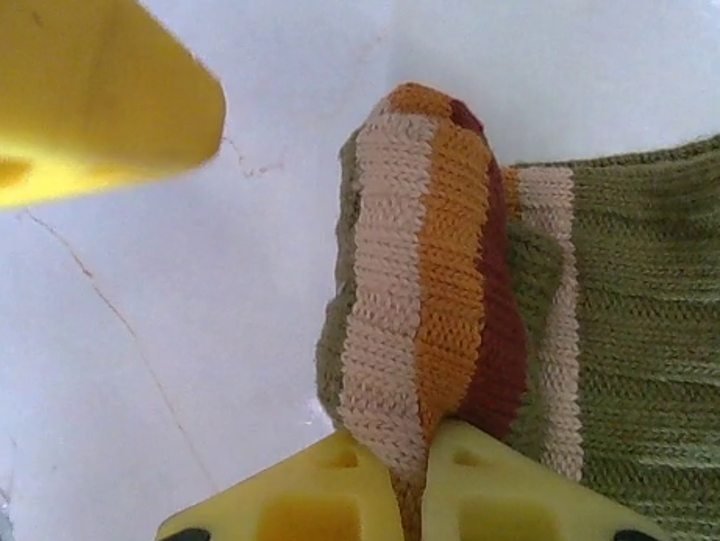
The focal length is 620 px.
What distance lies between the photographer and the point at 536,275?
10.2 centimetres

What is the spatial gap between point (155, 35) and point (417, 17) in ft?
0.20

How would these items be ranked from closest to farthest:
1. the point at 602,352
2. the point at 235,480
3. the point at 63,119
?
the point at 63,119 → the point at 602,352 → the point at 235,480

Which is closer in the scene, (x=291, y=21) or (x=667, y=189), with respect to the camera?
(x=667, y=189)

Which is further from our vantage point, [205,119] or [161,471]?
[161,471]

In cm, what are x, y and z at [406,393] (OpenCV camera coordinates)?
(0.6, 1.6, 7.9)

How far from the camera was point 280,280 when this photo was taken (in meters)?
0.13

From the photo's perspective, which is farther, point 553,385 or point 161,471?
point 161,471

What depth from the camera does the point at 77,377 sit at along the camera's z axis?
154 mm

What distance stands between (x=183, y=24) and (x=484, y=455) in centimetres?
13.4

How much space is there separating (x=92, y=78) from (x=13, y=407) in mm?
118

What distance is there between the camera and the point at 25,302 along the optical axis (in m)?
0.17

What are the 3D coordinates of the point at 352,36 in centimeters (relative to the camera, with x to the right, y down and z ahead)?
(-0.2, -5.2, 13.4)

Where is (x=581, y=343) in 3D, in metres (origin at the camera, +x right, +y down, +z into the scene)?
(0.036, 0.012, 0.097)

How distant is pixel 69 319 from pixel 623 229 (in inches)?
5.23

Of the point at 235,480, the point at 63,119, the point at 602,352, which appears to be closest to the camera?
the point at 63,119

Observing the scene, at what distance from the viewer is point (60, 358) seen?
0.520 feet

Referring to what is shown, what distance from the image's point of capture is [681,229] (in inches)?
3.72

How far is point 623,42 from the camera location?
0.345ft

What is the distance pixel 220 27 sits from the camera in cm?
15.4

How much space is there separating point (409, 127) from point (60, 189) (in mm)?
47

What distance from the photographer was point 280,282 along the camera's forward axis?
131mm

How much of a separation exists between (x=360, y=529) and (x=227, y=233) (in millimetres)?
86
